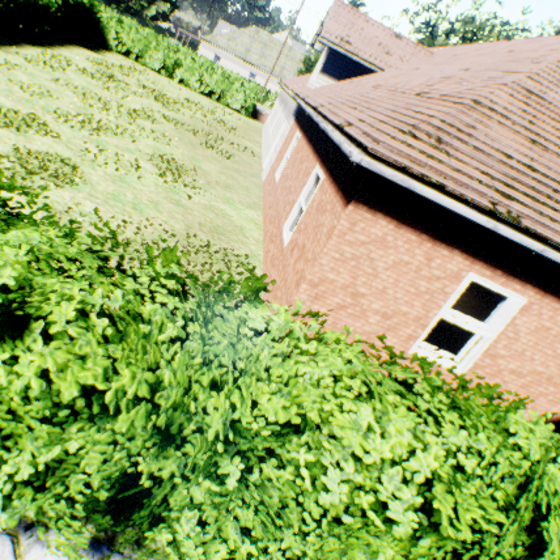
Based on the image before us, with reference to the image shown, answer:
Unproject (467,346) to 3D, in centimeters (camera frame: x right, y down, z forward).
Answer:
(484, 166, 1149)

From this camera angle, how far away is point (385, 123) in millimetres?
6290

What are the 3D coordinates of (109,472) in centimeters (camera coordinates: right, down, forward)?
(-110, 122, 271)

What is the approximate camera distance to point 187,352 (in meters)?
2.55

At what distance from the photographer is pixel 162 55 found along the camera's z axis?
1127 inches

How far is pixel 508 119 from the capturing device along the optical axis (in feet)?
21.4

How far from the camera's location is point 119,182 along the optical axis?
9.62 meters

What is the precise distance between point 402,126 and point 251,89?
4416cm

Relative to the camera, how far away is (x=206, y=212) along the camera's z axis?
34.9ft

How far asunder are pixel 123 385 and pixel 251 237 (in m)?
8.73

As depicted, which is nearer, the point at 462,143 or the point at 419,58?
the point at 462,143

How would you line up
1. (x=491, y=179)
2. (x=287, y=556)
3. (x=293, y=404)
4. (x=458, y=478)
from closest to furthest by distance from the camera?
(x=293, y=404) → (x=458, y=478) → (x=287, y=556) → (x=491, y=179)

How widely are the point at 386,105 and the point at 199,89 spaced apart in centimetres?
2647

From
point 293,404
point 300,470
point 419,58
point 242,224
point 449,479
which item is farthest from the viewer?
point 419,58

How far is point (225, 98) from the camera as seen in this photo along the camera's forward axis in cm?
3033

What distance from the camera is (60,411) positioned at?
2.48 metres

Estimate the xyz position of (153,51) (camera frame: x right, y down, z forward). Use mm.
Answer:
(-9213, -16625, 28525)

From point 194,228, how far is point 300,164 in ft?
10.3

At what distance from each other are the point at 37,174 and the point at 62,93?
25.1 ft

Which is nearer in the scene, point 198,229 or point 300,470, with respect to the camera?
point 300,470

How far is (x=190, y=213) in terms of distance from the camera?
10.1m

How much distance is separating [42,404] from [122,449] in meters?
0.73

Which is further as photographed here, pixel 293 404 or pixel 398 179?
pixel 398 179
